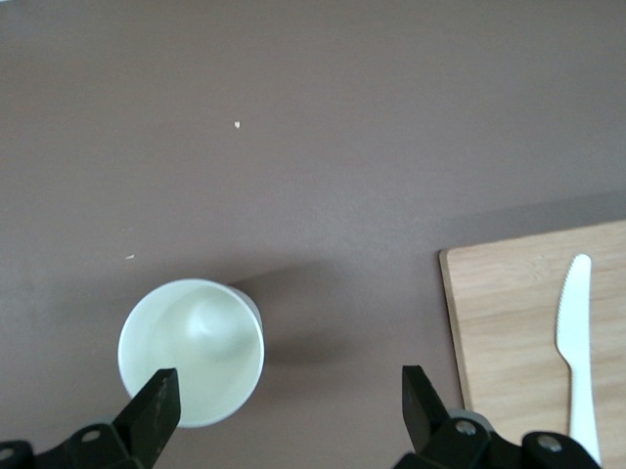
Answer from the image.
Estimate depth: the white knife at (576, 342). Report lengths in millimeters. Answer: 266 mm.
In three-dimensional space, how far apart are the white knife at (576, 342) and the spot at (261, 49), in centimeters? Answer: 31.8 cm.
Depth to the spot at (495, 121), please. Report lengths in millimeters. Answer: 293 mm.
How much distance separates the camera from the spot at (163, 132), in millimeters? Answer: 285 mm.
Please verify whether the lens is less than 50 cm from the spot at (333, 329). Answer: Yes.
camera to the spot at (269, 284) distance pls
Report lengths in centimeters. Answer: 28.0 cm.
